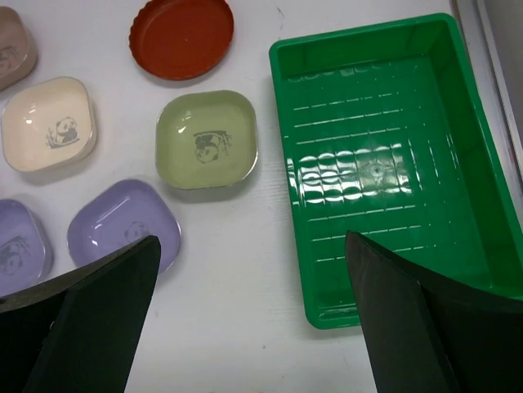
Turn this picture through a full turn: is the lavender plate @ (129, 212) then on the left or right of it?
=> Left
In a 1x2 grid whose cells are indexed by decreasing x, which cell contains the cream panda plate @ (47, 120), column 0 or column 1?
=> Column 1
